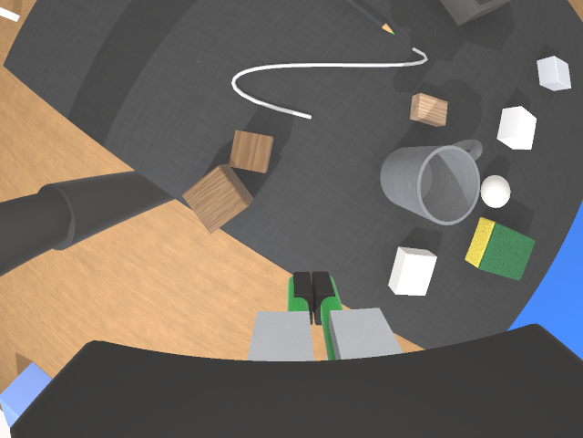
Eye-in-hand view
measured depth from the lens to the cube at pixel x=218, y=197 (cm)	24.1
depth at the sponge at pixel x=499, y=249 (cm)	27.1
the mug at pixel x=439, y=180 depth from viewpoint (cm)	26.8
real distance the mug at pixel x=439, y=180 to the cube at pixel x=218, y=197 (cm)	22.9
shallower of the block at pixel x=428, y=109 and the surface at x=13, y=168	block at pixel x=428, y=109
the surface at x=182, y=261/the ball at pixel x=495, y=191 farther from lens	surface at x=182, y=261
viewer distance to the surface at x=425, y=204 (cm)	27.1
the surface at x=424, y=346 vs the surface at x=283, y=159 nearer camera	surface at x=283, y=159
